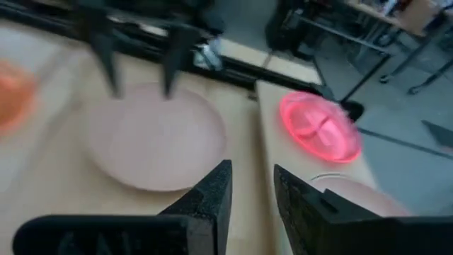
For the fingertips to be even with the neon red-pink plate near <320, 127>, the arm must advance 28 cm.
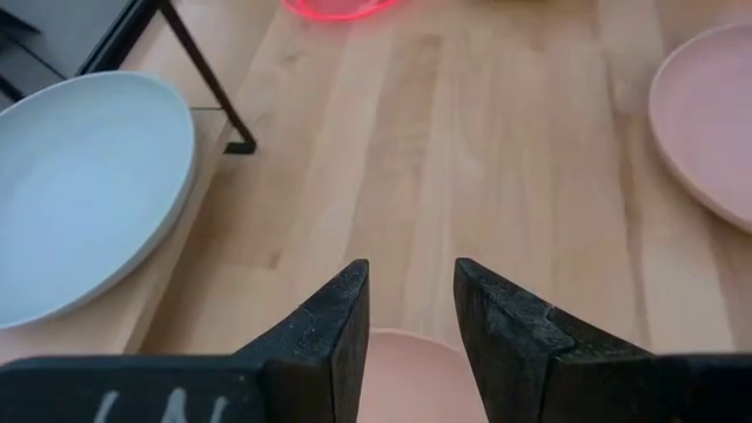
For the fingertips to be even with the pink plate near <700, 92>, the arm must advance 20 cm.
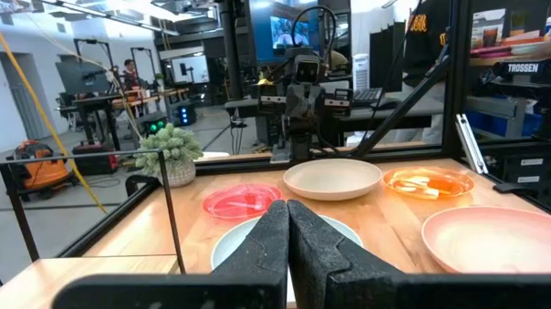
For the fingertips to be even with the pink plate near <483, 240>, the arm must advance 23 cm.
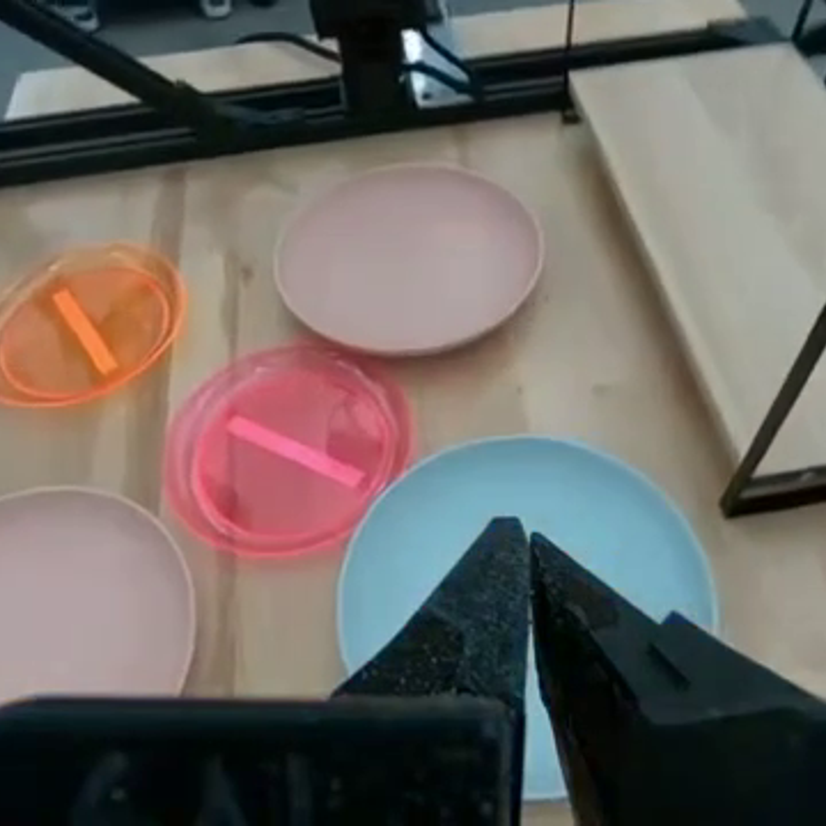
For the fingertips to be even with the light-blue plate near <581, 496>, the arm must advance 29 cm.
